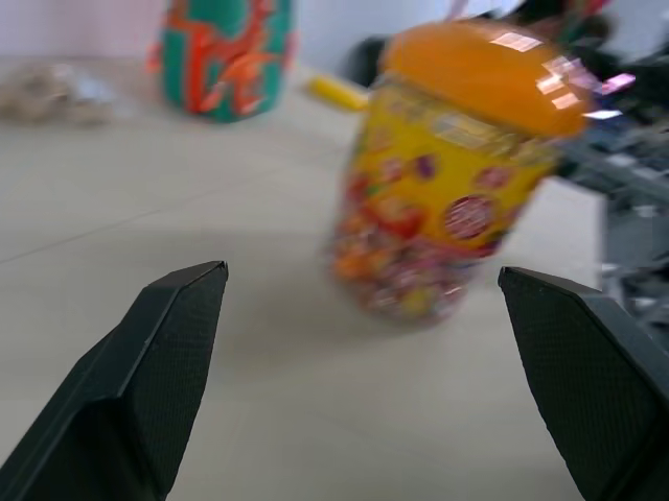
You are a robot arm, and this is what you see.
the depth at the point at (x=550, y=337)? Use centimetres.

7.9 cm

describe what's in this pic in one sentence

A blurry wrist-camera view of two dark gripper fingers over a pale tabletop, with a candy tub, a green and red container and some clutter behind.

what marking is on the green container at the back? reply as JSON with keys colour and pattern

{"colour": "red-orange", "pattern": "irregular branching shapes"}

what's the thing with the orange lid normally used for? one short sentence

It's normally used for storing candy.

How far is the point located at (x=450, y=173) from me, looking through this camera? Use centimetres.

25.4 cm

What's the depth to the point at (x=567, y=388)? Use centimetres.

7.3 cm

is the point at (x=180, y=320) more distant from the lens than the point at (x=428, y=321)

no

